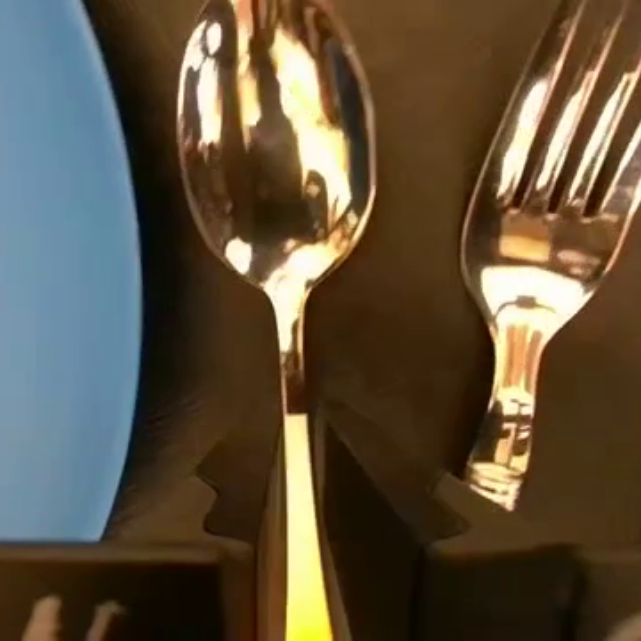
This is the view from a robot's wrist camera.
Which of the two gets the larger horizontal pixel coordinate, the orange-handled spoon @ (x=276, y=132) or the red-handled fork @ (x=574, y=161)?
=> the red-handled fork
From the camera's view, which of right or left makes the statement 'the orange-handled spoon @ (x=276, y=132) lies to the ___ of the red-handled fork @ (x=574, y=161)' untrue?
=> right
